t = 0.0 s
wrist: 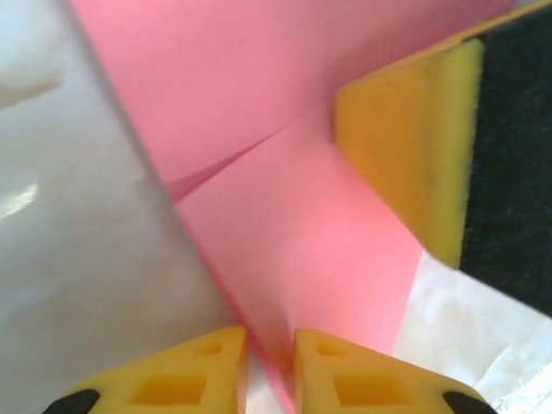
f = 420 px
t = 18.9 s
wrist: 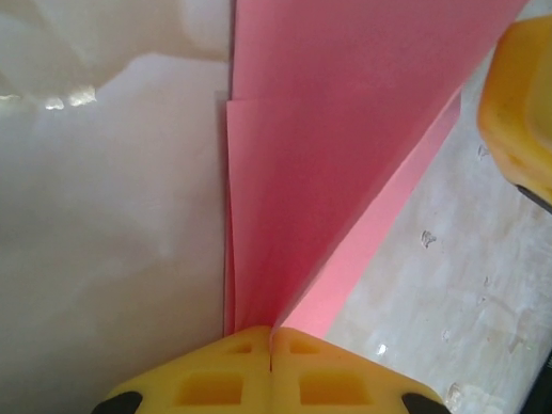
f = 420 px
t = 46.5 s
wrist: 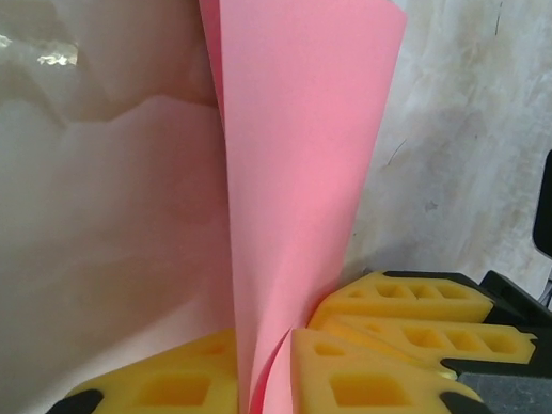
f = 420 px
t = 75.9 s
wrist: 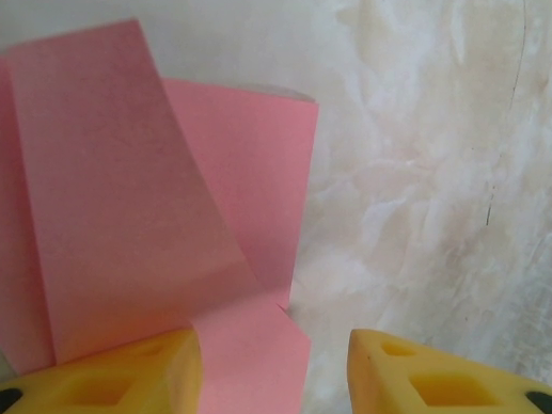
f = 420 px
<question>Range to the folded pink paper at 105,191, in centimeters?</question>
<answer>7.2 centimetres</answer>
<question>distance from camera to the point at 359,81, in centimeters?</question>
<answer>10.6 centimetres</answer>
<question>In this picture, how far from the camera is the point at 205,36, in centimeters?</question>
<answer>7.4 centimetres</answer>
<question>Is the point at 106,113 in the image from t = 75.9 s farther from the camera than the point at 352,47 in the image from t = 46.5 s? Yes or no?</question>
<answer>No</answer>
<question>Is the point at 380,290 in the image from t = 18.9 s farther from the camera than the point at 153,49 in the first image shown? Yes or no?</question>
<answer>Yes</answer>
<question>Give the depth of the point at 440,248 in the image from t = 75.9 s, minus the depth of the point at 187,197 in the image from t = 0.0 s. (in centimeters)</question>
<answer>7.6 centimetres</answer>
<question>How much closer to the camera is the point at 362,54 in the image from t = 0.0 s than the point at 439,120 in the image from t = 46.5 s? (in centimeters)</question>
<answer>8.3 centimetres</answer>
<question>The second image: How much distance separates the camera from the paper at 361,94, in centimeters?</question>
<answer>8.6 centimetres</answer>
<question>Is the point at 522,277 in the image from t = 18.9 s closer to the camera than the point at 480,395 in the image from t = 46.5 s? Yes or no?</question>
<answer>No</answer>
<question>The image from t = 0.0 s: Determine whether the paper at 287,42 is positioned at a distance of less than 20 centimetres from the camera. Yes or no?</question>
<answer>Yes</answer>
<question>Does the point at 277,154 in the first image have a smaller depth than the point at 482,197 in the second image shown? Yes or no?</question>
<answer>Yes</answer>
